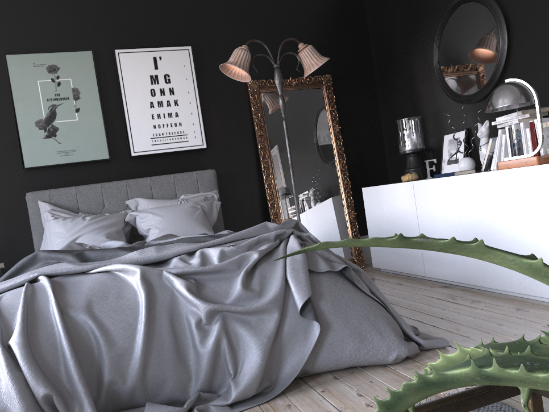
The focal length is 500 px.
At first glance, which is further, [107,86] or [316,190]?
[316,190]

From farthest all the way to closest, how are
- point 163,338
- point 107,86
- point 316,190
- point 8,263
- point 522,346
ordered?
point 316,190
point 107,86
point 8,263
point 163,338
point 522,346

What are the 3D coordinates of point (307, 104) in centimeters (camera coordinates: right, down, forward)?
(36, -112, 561)

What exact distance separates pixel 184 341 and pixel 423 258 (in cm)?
264

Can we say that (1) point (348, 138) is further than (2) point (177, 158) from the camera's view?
Yes

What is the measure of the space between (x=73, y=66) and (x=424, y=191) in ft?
11.4

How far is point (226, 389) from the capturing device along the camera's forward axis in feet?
7.75

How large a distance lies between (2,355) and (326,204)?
3.91 meters

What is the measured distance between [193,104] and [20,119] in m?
1.63

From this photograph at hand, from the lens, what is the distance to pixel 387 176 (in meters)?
5.95

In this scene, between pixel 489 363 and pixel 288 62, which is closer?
pixel 489 363

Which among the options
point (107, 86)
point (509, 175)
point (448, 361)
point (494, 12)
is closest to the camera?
point (448, 361)

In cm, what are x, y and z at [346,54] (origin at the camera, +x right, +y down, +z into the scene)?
(82, -173, 583)

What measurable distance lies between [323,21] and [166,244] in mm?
3813

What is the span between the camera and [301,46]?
4917mm

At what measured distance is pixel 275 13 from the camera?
557cm

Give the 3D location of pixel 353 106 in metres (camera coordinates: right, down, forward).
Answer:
(0.91, -1.15, 5.84)

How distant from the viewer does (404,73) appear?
17.6 ft

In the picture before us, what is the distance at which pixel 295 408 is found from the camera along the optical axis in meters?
2.18

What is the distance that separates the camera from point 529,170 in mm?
3163

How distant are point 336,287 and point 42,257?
169cm

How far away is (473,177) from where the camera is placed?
12.0 feet

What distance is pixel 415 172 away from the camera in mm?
5034
